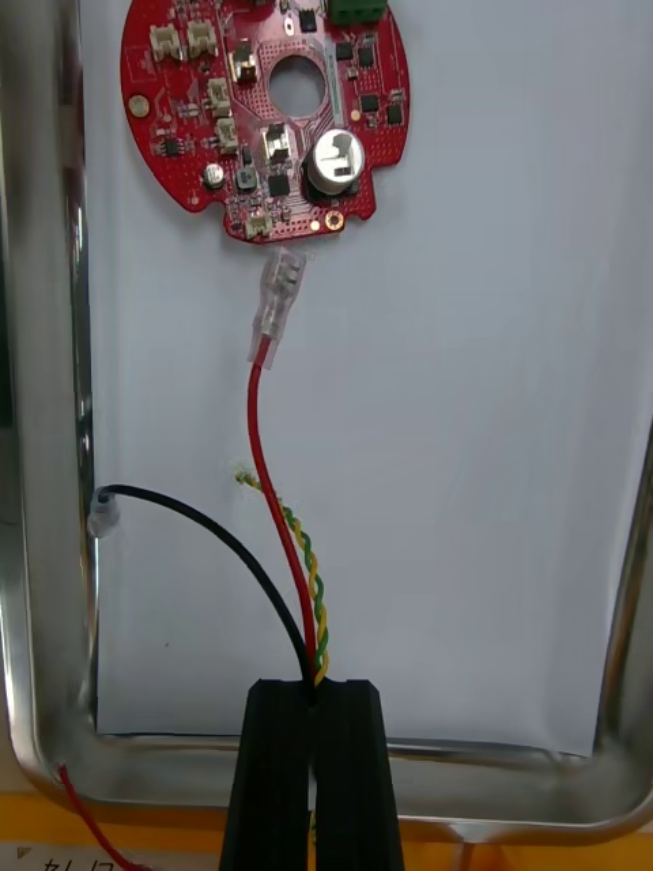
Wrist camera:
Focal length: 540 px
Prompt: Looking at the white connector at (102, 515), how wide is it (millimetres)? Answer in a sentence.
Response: The real width of the white connector at (102, 515) is roughly 11mm.

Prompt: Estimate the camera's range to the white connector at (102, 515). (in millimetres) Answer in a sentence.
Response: Seen from the camera, the white connector at (102, 515) lies at a depth of 208mm.

